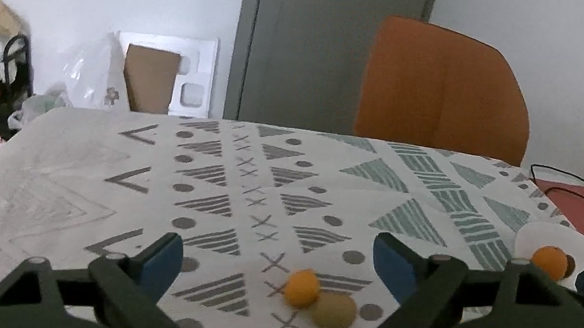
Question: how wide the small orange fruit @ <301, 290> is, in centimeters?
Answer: Looks like 2.4 cm.

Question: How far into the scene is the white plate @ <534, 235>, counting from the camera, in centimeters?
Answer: Looks like 29.7 cm.

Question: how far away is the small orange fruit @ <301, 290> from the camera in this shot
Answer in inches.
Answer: The depth is 8.8 in.

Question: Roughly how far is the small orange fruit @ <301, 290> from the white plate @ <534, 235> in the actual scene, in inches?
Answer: It's about 10.0 in.

